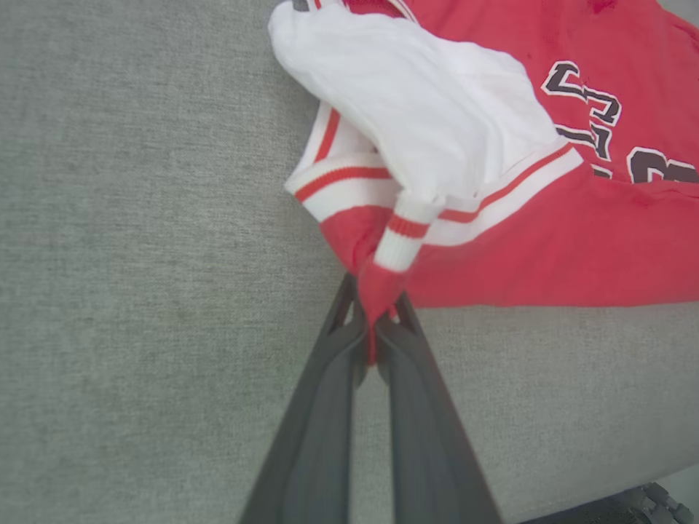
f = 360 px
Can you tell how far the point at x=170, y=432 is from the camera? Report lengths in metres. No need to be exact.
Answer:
0.14 m
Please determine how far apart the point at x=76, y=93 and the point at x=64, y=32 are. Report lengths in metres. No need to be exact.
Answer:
0.03 m
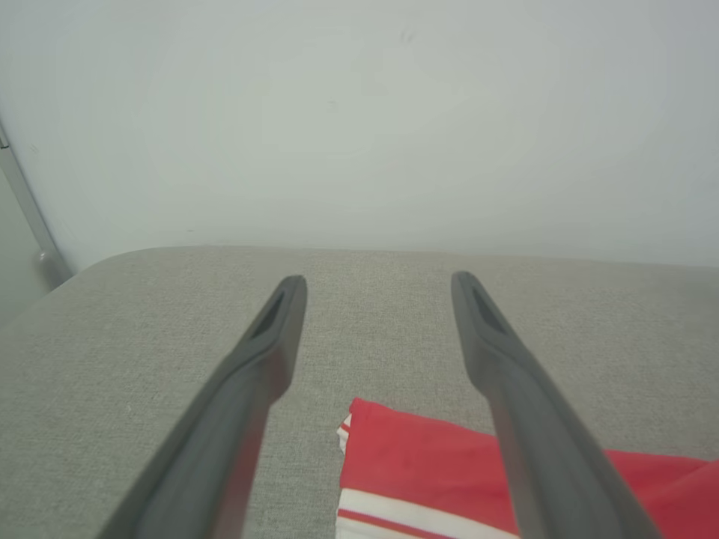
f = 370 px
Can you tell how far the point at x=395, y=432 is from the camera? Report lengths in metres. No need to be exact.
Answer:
0.24 m
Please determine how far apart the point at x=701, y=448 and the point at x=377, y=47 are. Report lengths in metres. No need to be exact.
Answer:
0.57 m
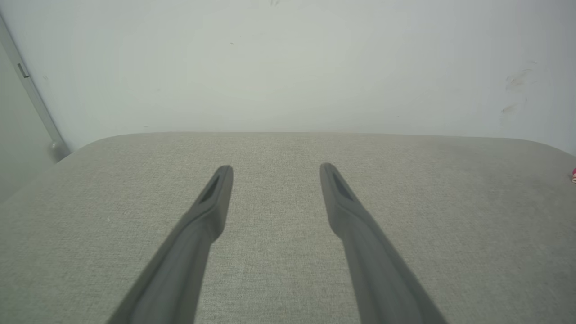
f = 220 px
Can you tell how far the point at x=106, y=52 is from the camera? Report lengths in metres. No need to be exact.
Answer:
0.55 m
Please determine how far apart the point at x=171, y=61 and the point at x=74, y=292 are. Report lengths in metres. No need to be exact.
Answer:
0.54 m
